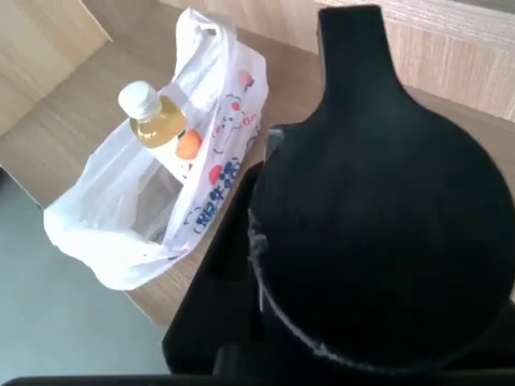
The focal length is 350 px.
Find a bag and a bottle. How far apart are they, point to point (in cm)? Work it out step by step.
Bag: pixel (127, 221), depth ≈ 47.1 cm
Bottle: pixel (172, 140), depth ≈ 40.5 cm
Offset in the image plane ≈ 13.0 cm
Depth offset = 47.1 − 40.5 = 6.6 cm
Straight-line distance = √(offset in the image plane² + depth offset²) = √(13.0² + 6.6²) = 14.6 cm
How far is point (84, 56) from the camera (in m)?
0.70
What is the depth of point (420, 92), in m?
0.49
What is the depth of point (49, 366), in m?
1.18
